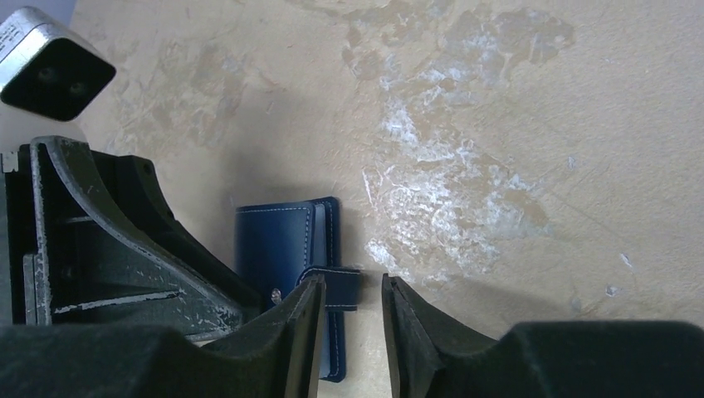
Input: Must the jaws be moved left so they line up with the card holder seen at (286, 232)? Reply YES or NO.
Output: YES.
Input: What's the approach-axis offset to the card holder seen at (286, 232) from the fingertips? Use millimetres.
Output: Roughly 45 millimeters.
